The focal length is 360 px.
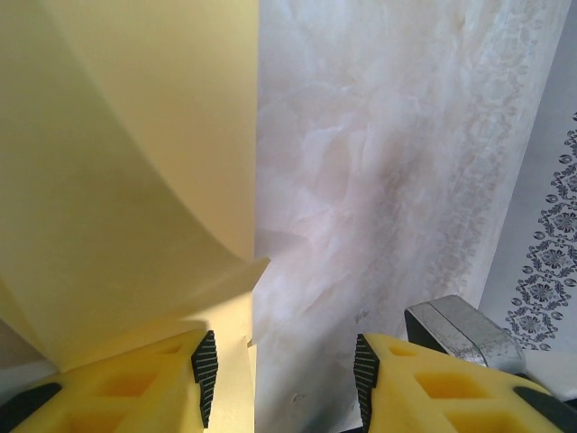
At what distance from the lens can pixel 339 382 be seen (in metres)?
0.183

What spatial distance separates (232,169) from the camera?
0.286 ft

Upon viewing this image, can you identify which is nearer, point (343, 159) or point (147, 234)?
point (147, 234)

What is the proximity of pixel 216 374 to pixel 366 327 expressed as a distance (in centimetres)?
11.2

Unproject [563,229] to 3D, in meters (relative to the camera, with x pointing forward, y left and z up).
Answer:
(0.522, -0.418, -0.015)

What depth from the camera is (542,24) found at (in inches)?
13.15

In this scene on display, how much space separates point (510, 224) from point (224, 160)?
2.000 feet

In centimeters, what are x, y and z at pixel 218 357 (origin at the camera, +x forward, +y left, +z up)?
(10.3, 1.9, -4.0)

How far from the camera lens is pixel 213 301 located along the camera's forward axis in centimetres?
9.5

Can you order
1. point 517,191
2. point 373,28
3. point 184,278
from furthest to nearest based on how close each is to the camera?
point 517,191 → point 373,28 → point 184,278

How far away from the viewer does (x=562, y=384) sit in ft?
0.344

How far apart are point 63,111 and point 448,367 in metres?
0.085

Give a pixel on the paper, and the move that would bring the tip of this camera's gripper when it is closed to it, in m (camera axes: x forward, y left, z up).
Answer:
(127, 180), offset (-0.026, 0.031, 0.042)

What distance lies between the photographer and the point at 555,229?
527 mm

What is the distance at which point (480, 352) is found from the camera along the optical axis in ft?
0.372

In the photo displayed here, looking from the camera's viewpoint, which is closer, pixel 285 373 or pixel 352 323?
pixel 285 373

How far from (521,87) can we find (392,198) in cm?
27.2

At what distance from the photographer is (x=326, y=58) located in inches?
4.06
